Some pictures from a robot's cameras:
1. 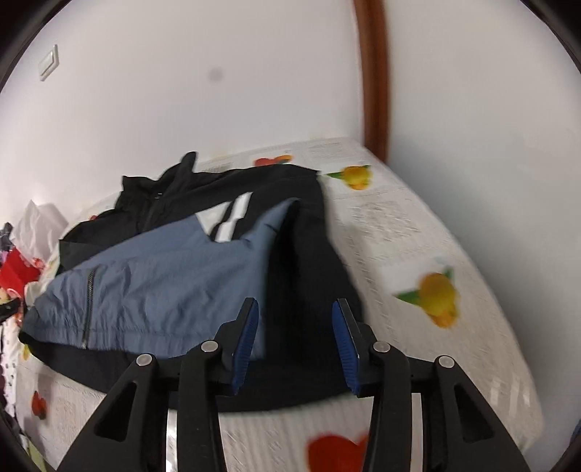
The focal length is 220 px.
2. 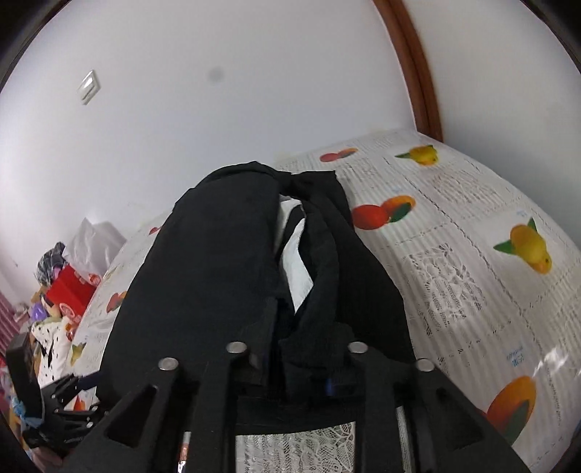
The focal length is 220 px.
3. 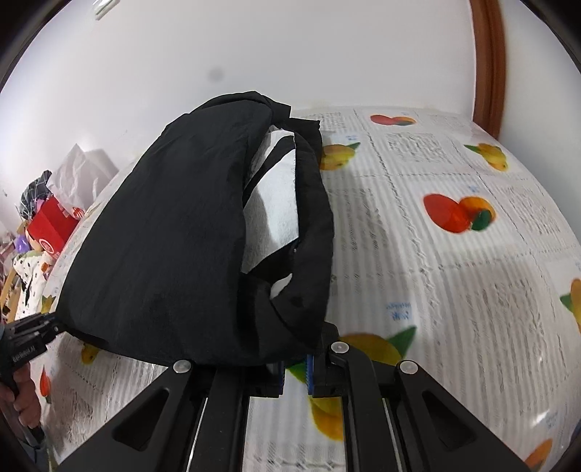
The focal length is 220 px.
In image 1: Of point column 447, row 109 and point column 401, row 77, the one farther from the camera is point column 401, row 77.
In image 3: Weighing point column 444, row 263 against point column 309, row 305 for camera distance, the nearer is point column 309, row 305.
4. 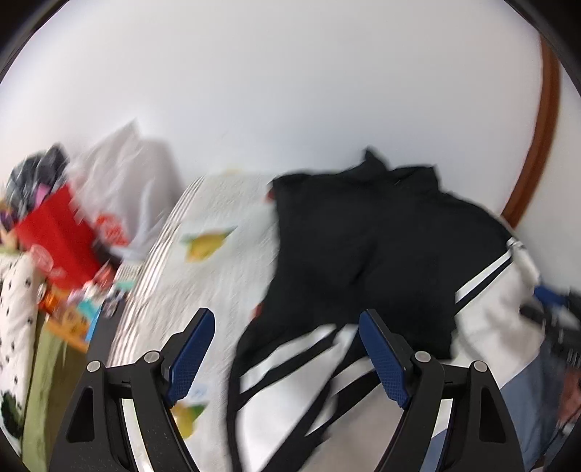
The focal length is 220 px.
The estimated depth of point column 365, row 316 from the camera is 9.9 cm.
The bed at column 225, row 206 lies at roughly 36.0 cm from the camera.
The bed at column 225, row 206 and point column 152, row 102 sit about 29.0 cm from each other.
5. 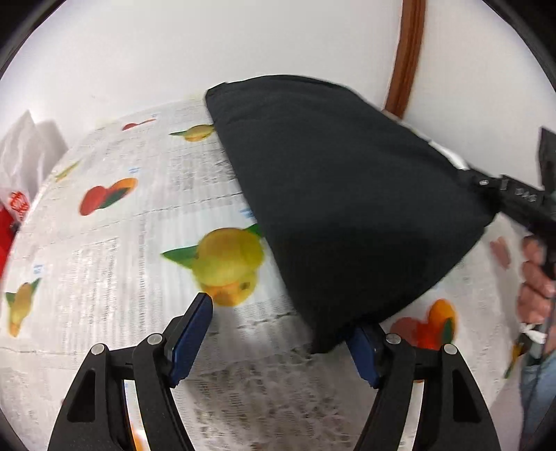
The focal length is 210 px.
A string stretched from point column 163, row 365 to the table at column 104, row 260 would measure 12.1 cm.
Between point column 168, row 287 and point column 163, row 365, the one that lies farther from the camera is point column 168, row 287.
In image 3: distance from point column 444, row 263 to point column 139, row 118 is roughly 65.6 cm
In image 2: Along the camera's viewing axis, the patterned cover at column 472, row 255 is 15.6 cm out.
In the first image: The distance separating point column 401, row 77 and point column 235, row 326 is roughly 52.2 cm.
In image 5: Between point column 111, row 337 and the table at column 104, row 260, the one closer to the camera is point column 111, row 337.
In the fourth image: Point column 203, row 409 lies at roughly 15.9 cm from the camera.
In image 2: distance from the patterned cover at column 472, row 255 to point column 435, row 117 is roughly 42.2 cm
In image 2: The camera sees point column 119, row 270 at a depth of 45.6 cm.
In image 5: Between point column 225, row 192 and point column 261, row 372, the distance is 14.8 cm.
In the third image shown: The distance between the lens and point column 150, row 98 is 36.2 cm.
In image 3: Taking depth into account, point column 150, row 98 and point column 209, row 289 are 55.1 cm apart.
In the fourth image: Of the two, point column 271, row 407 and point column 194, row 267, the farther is point column 194, row 267.
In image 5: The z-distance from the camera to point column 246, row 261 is 13.8 cm.
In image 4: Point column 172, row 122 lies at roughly 35.5 cm from the camera.
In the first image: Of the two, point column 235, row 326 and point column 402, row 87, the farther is point column 402, row 87.
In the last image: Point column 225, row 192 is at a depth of 18.5 cm.
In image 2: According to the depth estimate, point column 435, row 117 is 38.5 cm from the camera.
